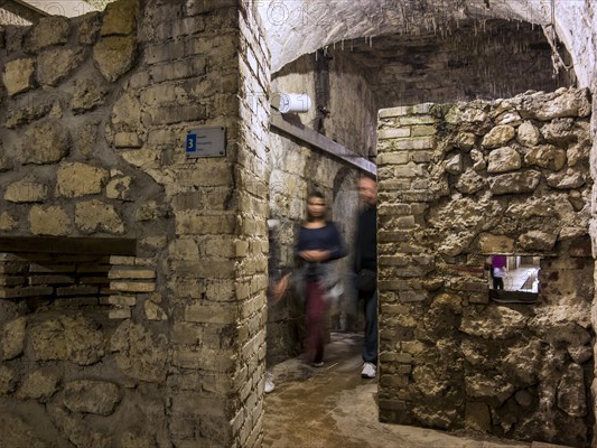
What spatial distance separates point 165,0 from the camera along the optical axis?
2158mm

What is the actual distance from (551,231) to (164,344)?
2.51 m

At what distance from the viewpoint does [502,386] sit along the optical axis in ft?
10.2

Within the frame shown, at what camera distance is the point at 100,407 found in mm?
2152

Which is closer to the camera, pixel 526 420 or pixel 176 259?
pixel 176 259

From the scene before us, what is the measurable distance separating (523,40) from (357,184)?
2835mm

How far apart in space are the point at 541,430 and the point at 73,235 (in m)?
3.12

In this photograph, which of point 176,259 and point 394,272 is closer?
point 176,259

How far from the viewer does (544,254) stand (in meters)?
3.03

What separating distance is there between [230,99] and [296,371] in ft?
10.3

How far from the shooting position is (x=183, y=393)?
80.3 inches

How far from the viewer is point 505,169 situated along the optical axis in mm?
3126

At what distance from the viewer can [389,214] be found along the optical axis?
3402mm

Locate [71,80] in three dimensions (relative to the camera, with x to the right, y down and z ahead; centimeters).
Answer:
(-115, -73, 228)

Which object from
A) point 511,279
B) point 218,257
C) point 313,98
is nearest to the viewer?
point 218,257

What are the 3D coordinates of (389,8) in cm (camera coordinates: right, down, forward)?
(72, -172, 365)

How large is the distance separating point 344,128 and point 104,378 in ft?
16.0

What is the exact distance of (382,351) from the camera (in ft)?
11.1

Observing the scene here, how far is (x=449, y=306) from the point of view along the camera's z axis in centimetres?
325

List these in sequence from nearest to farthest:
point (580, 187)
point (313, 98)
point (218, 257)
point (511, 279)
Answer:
point (218, 257) → point (580, 187) → point (313, 98) → point (511, 279)

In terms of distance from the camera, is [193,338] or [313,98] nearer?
[193,338]

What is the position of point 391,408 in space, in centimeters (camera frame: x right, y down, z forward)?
(68, 135, 335)

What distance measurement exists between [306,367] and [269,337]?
49 centimetres
